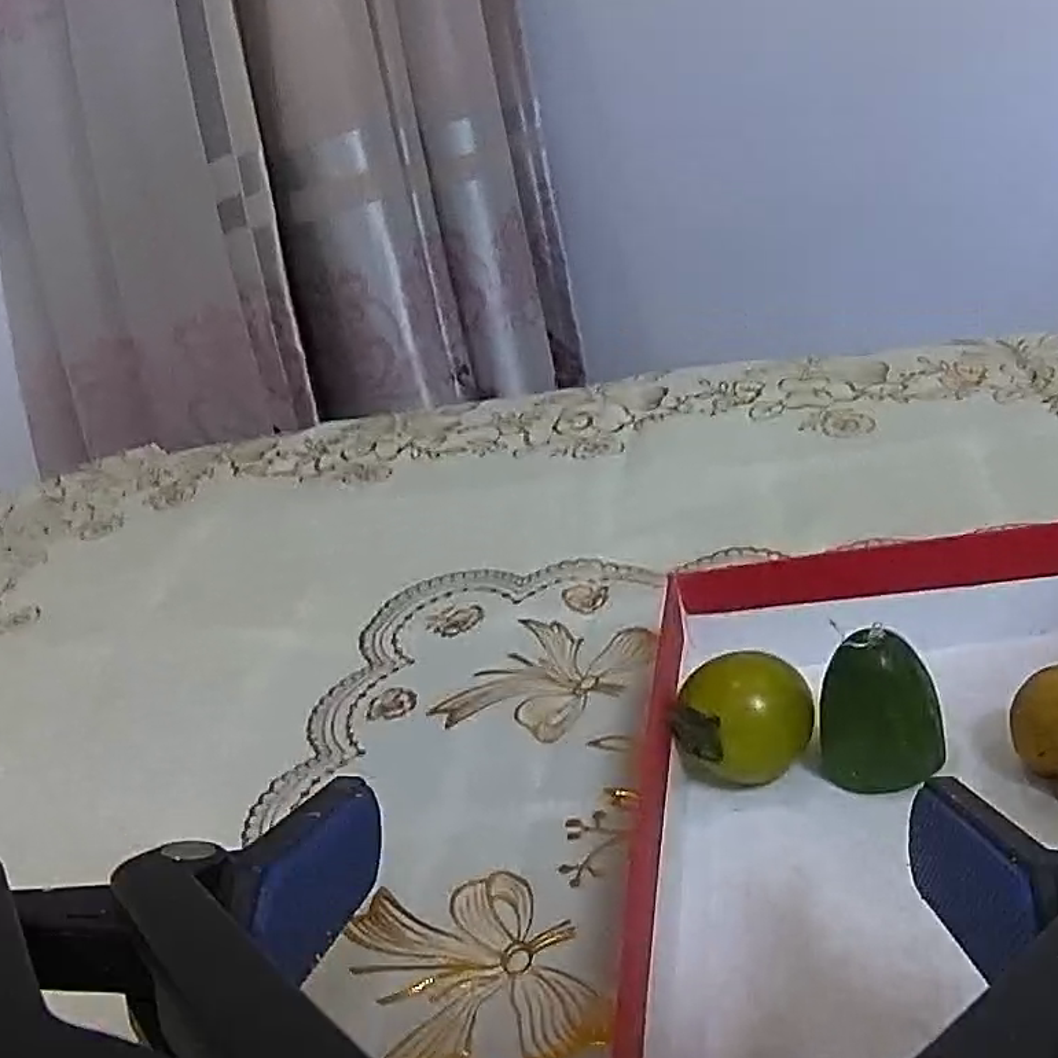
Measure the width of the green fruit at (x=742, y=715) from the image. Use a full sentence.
Width-wise, the green fruit at (x=742, y=715) comes in at 0.035 metres.
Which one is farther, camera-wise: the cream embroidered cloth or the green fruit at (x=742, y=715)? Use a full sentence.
Seen from the camera, of the cream embroidered cloth and the green fruit at (x=742, y=715) the further one is the cream embroidered cloth.
